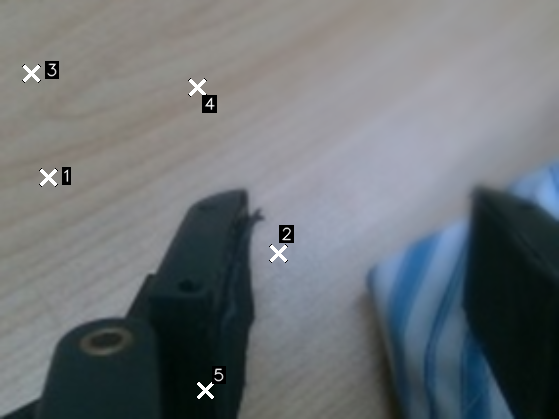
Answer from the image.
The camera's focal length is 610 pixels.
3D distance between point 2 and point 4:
2 inches
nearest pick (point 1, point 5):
point 5
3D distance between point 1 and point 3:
1 inch
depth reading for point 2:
5 inches
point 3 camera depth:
6 inches
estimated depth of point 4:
6 inches
